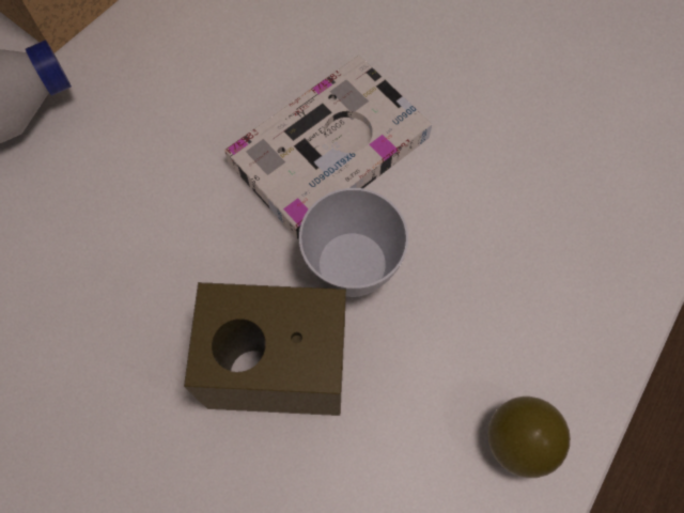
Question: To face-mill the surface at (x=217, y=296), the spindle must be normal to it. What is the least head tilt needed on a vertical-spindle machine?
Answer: about 0 degrees

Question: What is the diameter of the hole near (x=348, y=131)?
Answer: about 29 millimeters

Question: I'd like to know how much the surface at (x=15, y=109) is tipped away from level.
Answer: about 78 degrees

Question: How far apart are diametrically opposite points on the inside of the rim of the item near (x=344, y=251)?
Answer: about 54 millimeters

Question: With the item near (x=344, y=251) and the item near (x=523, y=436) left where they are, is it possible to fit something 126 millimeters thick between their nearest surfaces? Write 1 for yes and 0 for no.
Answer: 0

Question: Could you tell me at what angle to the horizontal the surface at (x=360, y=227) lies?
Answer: about 73 degrees

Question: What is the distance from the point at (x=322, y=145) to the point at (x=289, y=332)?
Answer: about 136 millimeters

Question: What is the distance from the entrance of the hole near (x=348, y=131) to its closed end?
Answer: about 7 millimeters

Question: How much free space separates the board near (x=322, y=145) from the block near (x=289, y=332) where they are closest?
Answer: about 51 millimeters

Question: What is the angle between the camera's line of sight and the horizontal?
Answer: about 68 degrees

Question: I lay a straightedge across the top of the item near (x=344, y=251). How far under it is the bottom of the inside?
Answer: about 39 millimeters

